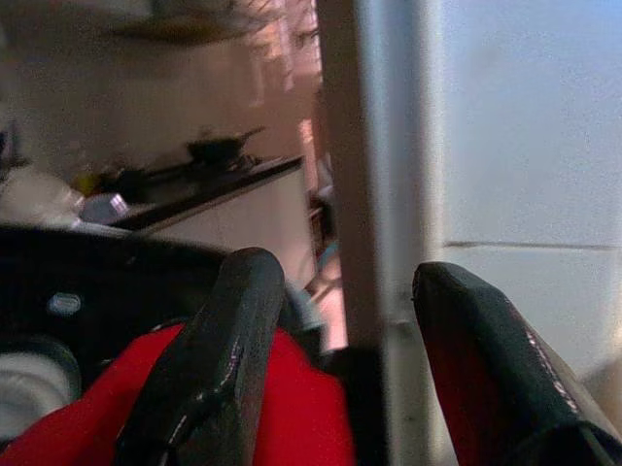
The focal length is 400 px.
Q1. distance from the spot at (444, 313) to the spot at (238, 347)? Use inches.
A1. about 1.7 in

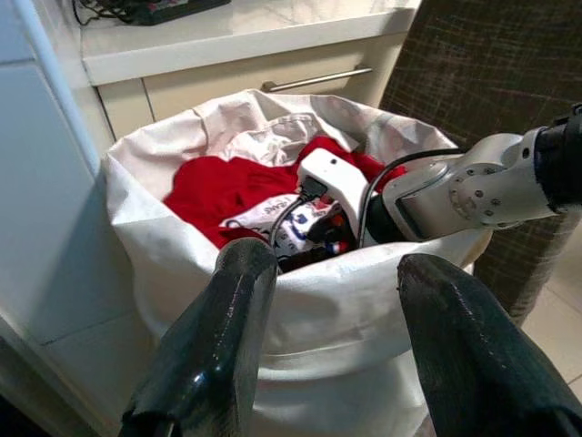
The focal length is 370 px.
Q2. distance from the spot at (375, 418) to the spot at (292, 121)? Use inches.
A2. about 14.9 in

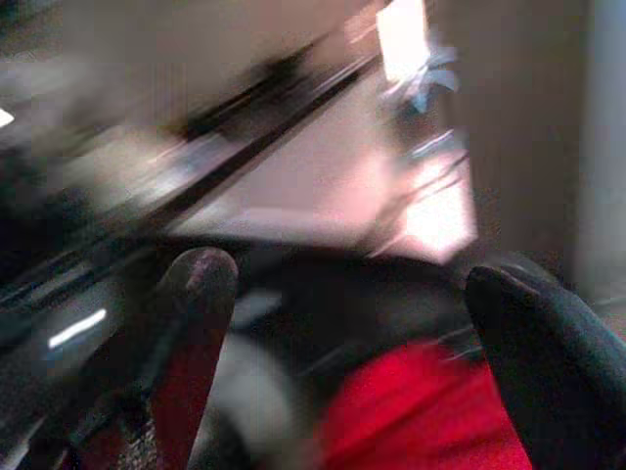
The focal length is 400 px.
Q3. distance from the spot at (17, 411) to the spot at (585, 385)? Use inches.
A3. about 18.5 in

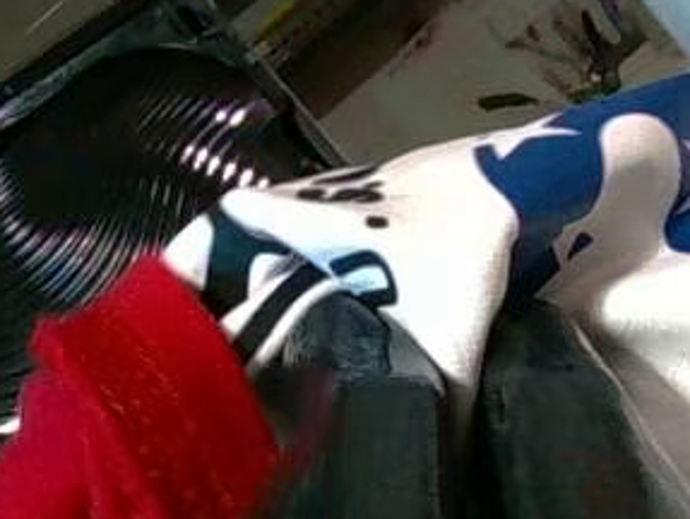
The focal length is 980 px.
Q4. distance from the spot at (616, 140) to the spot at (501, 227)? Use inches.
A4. about 0.8 in

